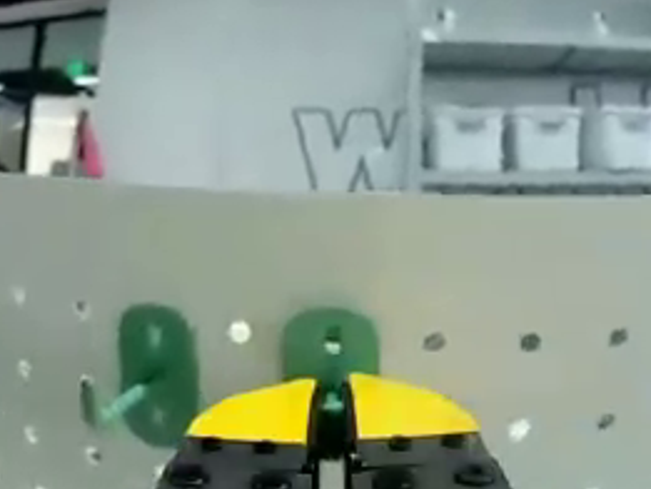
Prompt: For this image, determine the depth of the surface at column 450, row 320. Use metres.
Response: 0.14 meters or so.

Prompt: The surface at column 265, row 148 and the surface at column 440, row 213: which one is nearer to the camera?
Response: The closer one is the surface at column 440, row 213.

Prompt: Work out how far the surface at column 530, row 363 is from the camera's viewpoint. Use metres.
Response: Roughly 0.13 meters from the viewpoint.

